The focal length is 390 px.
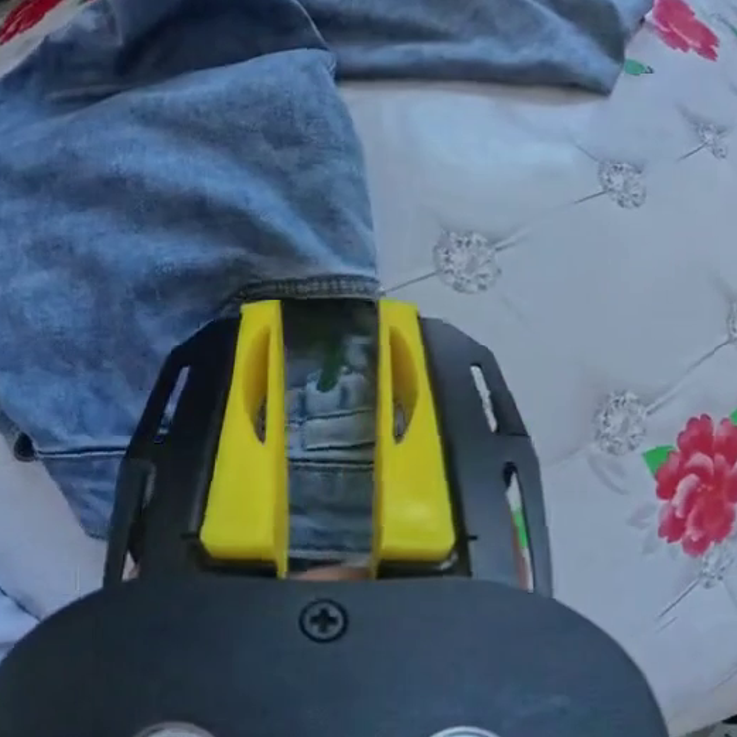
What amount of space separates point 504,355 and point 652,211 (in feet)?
0.443

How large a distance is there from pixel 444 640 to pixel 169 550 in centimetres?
4.5

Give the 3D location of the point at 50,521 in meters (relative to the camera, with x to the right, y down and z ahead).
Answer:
(-0.177, 0.096, 0.173)

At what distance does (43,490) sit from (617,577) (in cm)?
31.5

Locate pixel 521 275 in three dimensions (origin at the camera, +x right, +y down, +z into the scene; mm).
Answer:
(77, -44, 188)

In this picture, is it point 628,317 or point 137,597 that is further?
point 628,317

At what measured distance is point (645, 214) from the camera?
0.630 ft

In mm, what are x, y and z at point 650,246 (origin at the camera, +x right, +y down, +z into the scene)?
(163, -62, 189)

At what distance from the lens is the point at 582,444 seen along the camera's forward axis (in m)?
0.179

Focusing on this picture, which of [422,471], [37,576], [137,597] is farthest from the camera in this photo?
[37,576]

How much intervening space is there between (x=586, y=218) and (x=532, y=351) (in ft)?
0.273

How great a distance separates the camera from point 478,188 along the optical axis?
0.638ft

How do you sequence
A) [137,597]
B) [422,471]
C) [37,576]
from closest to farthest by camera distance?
1. [137,597]
2. [422,471]
3. [37,576]

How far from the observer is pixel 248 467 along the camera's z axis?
2.83 inches

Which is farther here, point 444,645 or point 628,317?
point 628,317

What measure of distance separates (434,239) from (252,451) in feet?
0.500

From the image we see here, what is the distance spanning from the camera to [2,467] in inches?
6.91

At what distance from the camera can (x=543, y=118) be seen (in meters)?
0.201

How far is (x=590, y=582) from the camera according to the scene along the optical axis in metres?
0.171

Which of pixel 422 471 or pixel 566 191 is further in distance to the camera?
pixel 566 191

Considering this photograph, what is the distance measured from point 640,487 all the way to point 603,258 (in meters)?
0.120

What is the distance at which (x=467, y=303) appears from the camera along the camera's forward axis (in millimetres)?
187

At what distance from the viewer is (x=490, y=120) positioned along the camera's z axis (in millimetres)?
201
